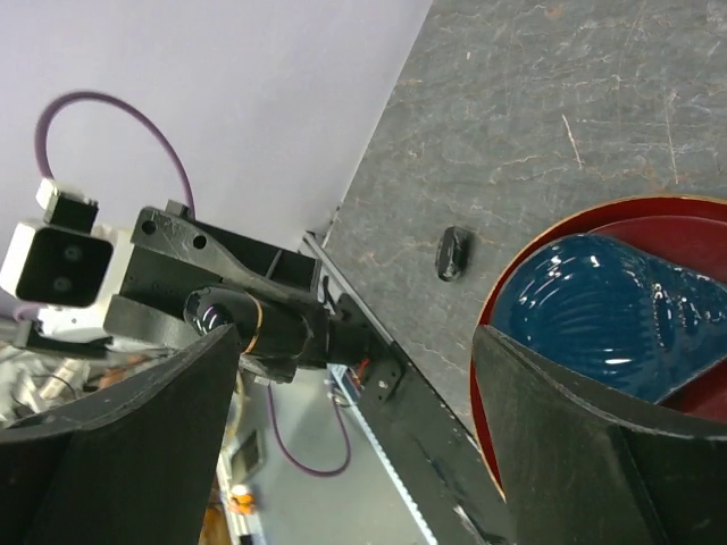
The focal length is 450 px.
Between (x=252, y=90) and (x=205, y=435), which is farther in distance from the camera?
(x=252, y=90)

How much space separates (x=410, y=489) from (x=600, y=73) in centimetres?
49.7

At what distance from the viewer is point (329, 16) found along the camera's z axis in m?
0.71

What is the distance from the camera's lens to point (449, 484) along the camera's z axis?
48.1 centimetres

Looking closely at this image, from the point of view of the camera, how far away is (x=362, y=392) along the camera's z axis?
0.63 metres

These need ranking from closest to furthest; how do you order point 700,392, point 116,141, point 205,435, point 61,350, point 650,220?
1. point 205,435
2. point 700,392
3. point 650,220
4. point 61,350
5. point 116,141

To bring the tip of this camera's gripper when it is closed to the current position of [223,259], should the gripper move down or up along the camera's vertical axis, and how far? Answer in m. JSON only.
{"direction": "up", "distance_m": 0.027}

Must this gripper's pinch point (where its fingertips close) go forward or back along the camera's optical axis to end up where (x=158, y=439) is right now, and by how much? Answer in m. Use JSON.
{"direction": "back", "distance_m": 0.061}

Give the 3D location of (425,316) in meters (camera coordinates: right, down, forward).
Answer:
(0.082, 0.055, 0.568)

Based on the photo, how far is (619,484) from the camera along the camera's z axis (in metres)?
0.07

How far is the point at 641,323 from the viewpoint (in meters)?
0.34

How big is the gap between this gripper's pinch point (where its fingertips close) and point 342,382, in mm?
555

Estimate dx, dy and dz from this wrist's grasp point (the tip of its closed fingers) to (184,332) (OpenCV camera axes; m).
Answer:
(-0.086, 0.008, 0.071)

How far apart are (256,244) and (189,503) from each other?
160 mm

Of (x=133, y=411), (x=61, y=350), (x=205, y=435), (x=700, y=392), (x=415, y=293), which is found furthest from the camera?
(x=415, y=293)

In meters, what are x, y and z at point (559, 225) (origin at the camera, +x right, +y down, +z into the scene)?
(0.182, -0.044, 0.407)

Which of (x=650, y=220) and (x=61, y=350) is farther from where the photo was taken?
(x=61, y=350)

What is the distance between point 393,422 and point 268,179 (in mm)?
475

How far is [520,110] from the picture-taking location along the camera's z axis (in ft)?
1.66

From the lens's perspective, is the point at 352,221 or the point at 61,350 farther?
the point at 352,221

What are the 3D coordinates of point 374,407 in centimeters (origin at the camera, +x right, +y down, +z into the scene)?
(1.8, 18.3, 60.9)

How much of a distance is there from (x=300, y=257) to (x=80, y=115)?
0.57 meters

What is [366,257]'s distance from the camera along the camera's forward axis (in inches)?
27.71

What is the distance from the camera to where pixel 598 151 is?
0.42 m

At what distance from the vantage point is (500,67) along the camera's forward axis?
0.55 metres

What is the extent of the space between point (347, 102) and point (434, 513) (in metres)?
0.66

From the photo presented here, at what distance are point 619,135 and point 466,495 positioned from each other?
15.19 inches
